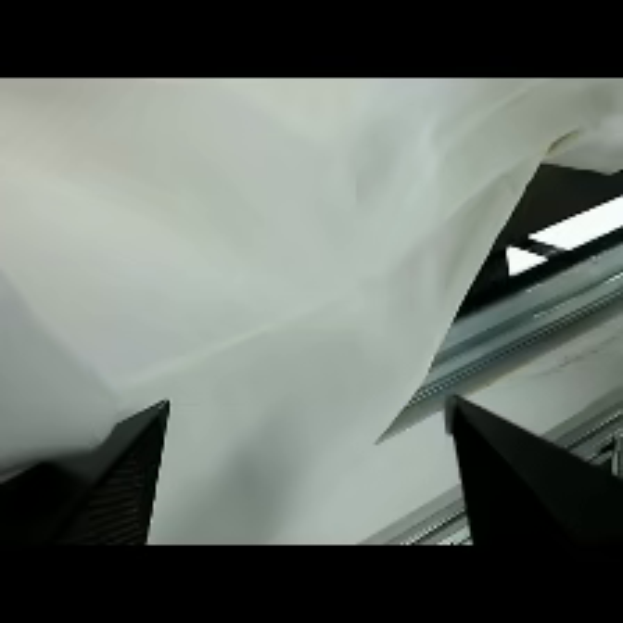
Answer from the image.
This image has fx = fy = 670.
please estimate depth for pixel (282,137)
The depth is 0.264 m.

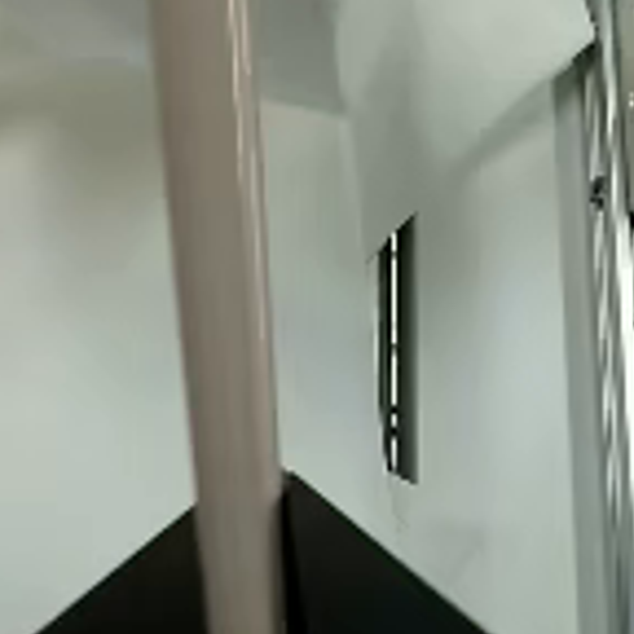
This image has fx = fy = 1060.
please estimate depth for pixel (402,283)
The depth is 0.376 m.

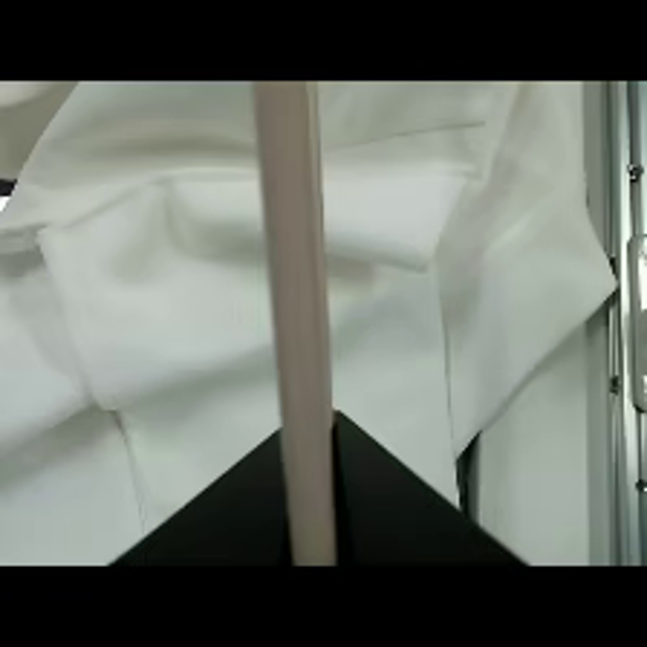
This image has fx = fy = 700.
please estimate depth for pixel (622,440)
The depth is 0.364 m.

